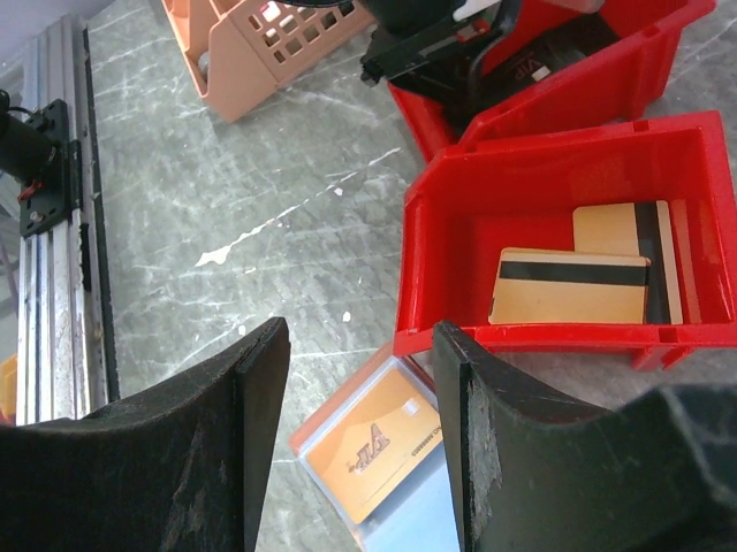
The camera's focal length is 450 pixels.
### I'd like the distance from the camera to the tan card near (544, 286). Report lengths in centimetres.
That's 28.9 cm.

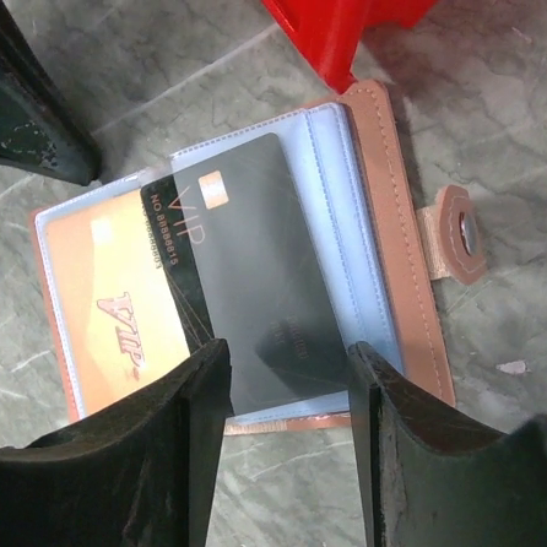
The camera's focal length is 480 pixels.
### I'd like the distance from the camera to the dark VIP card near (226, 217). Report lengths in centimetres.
That's 15.9 cm.

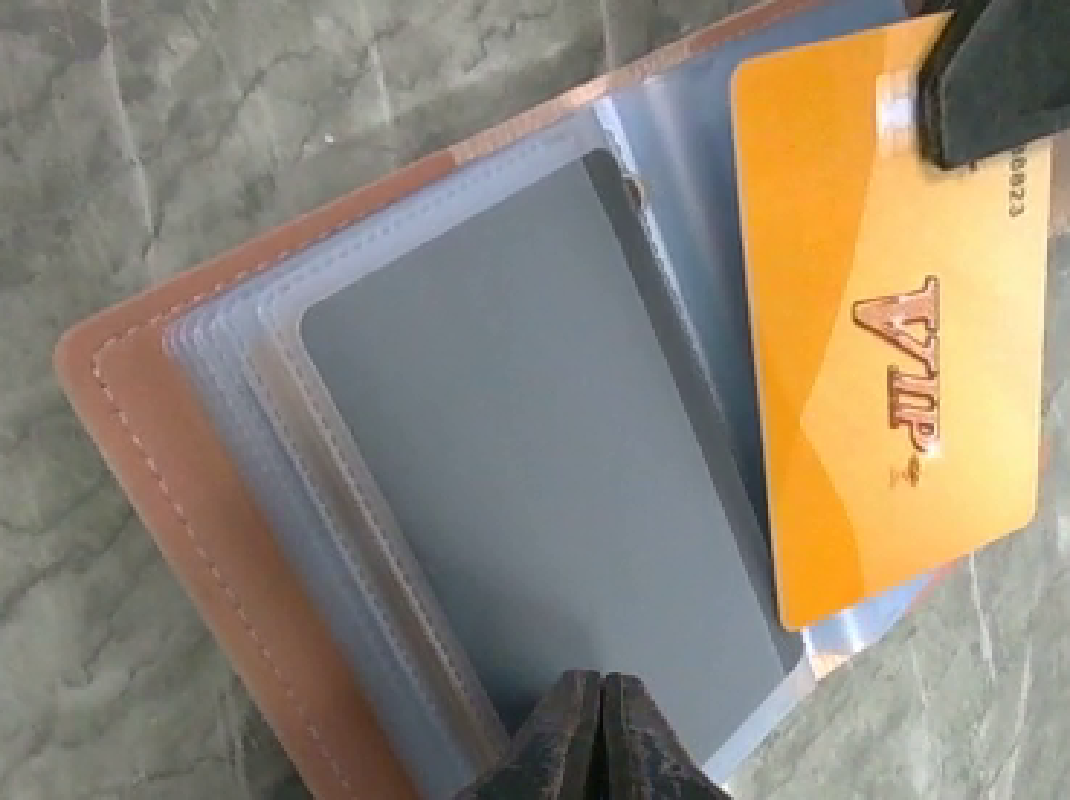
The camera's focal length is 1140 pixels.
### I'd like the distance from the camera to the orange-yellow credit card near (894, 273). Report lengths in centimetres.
That's 16.1 cm.

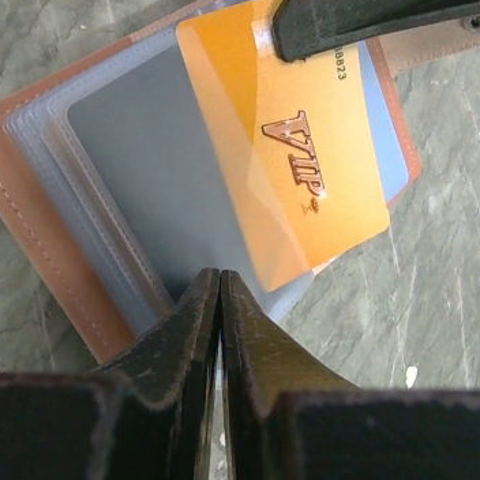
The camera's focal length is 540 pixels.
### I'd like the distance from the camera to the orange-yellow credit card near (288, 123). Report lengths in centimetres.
That's 16.1 cm.

